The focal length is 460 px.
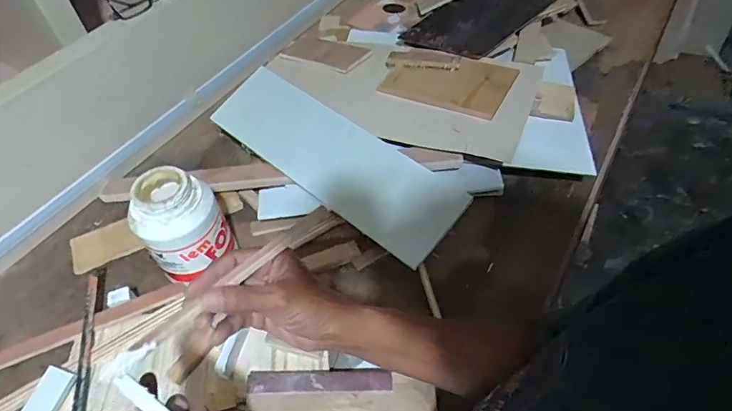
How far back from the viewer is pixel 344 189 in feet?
2.02

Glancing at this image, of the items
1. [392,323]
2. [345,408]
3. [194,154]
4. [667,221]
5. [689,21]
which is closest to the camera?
[392,323]

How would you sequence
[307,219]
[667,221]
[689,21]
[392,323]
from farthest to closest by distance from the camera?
[689,21] > [667,221] > [307,219] > [392,323]

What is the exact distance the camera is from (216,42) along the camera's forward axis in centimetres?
145.1

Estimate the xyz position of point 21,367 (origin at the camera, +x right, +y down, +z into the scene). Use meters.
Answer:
(-0.411, 0.194, 0.551)

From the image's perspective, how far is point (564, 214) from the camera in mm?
670

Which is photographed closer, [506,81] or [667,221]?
[506,81]

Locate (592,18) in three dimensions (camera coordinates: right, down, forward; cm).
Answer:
(48.0, -39.6, 98.0)

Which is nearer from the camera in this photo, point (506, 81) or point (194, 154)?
point (506, 81)

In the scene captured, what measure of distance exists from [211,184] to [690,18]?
2173 millimetres

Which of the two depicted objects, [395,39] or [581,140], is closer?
[581,140]

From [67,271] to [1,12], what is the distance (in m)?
0.45

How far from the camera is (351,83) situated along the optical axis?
787 mm

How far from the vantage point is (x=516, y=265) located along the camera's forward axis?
618mm

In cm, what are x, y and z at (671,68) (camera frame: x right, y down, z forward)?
(133.5, -59.7, 201.8)

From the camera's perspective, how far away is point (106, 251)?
64.7cm

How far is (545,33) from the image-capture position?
850mm

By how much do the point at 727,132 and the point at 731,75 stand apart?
34.7cm

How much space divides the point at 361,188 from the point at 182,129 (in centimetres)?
36.4

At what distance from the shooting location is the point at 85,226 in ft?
2.24

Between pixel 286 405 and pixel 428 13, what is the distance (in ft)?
2.44

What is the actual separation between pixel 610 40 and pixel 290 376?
846mm

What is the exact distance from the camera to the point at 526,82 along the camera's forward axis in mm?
709
